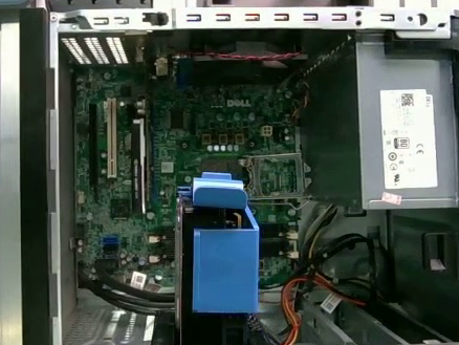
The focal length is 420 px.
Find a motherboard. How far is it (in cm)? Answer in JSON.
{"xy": [134, 148], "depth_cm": 38.8}
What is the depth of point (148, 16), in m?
0.31
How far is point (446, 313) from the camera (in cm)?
36.2
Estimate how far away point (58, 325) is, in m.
0.30
